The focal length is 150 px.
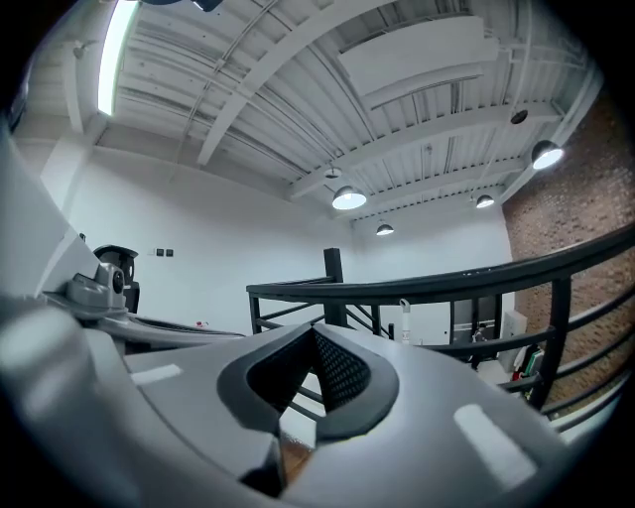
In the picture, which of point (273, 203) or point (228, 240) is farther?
point (273, 203)

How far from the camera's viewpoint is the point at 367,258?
5.47m

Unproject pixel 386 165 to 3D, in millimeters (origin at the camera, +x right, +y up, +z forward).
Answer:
(1457, 1763, 2668)

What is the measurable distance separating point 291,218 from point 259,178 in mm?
1046

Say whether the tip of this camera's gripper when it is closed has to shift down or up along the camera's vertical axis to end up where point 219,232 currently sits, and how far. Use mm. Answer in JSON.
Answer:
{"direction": "up", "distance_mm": 313}

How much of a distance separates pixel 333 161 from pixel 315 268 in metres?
2.33

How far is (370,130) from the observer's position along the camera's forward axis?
181.6 centimetres

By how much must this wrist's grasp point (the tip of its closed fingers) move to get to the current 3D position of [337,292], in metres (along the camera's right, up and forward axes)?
(0.086, -0.097, 0.418)

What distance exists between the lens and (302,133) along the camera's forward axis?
1878 mm

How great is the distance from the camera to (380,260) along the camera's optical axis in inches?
204.50

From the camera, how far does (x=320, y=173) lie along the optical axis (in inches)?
103.92

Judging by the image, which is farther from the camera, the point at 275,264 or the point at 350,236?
the point at 350,236

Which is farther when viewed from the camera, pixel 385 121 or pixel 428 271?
pixel 428 271

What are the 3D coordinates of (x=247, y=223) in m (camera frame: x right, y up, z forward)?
(-1.125, 0.443, 2.317)

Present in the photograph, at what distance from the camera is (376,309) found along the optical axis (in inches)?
107.00

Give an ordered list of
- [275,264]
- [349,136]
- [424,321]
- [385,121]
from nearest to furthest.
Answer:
[385,121] → [349,136] → [275,264] → [424,321]

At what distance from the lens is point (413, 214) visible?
461.0 cm

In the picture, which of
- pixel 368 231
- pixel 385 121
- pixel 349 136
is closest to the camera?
pixel 385 121

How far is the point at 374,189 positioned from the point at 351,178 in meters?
0.88

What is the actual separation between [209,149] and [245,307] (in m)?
2.29

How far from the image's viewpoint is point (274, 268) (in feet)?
8.60

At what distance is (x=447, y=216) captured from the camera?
3.92 meters

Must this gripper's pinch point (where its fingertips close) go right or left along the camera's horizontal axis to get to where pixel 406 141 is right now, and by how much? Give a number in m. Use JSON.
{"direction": "right", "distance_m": 1.332}

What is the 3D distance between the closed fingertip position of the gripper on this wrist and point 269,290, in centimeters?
74.3

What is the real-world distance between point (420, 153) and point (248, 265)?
3.75m

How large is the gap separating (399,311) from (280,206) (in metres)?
4.96

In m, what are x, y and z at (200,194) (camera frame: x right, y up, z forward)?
(-1.640, 0.795, 1.752)
